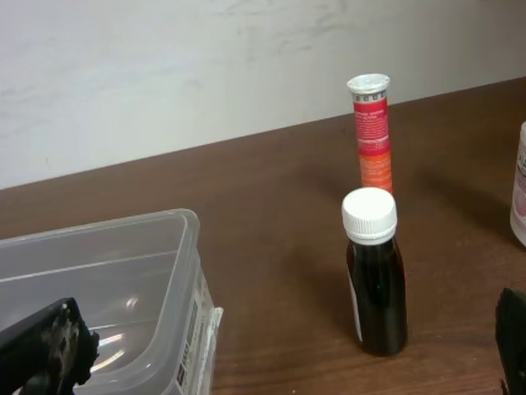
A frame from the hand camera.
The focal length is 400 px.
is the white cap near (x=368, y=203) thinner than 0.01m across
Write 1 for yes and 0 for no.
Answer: 0
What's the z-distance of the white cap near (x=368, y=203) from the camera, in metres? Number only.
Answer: 0.221
